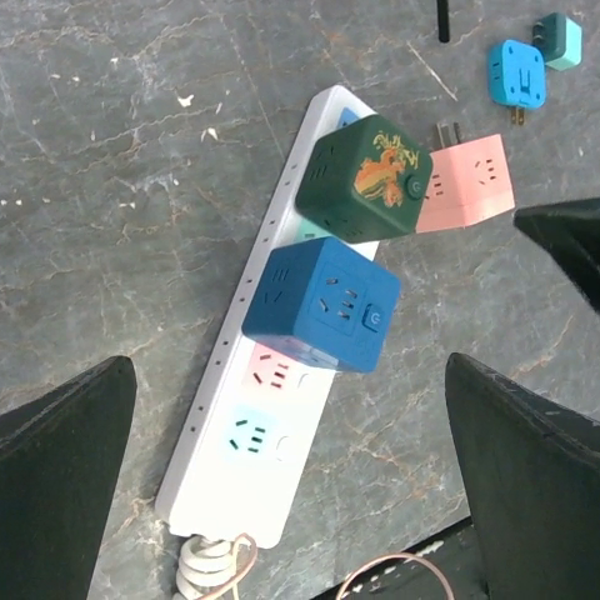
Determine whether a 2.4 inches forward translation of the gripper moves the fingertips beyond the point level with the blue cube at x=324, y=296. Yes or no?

no

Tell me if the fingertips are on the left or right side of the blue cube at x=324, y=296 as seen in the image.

left

